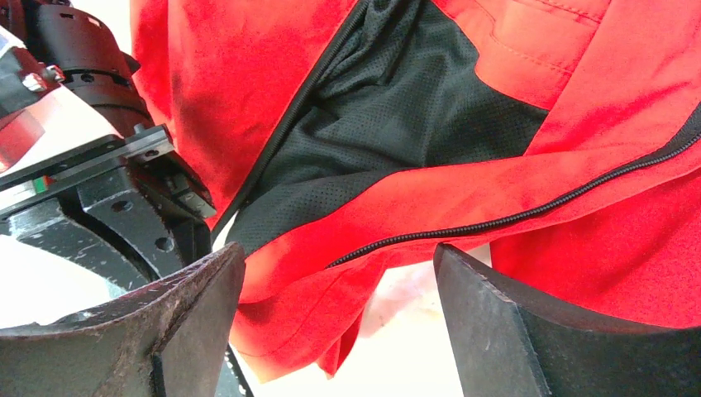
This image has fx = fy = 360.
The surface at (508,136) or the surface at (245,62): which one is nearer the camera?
The surface at (508,136)

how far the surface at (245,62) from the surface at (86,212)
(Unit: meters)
Roughly 0.146 m

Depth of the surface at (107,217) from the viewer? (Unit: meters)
Roughly 0.152 m

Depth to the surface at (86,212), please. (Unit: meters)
Roughly 0.145 m

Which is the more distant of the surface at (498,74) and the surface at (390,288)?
The surface at (390,288)

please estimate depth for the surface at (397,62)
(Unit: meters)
Roughly 0.258 m

